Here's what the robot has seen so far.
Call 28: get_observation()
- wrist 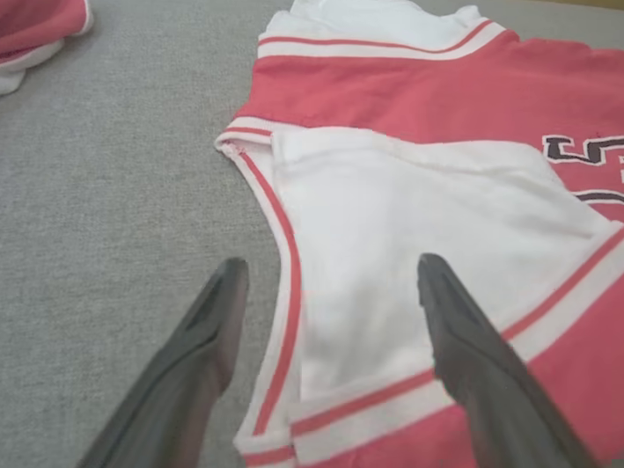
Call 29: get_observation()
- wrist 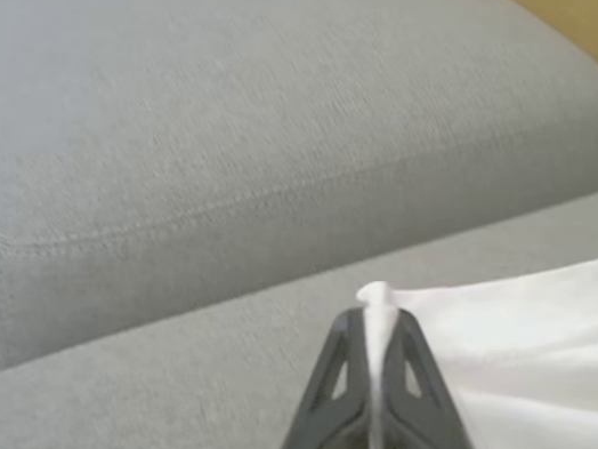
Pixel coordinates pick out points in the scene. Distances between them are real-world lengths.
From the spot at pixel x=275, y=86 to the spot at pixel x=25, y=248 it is 20 cm.
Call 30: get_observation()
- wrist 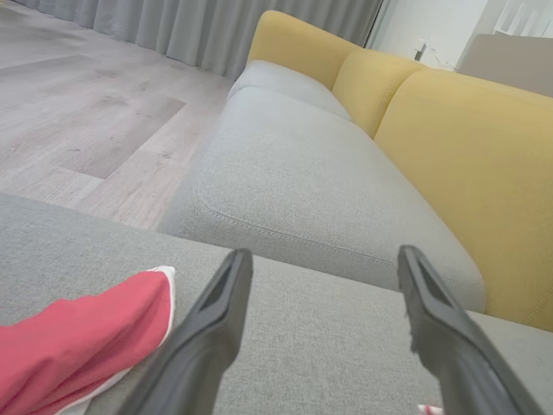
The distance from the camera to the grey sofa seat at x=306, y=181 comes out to 66 cm.
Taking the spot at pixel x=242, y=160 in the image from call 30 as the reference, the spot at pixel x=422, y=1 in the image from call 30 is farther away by 167 cm.
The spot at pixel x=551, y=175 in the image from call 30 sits 61 cm from the camera.
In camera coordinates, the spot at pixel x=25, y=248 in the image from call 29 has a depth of 36 cm.
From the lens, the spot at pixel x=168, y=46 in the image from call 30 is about 348 cm away.
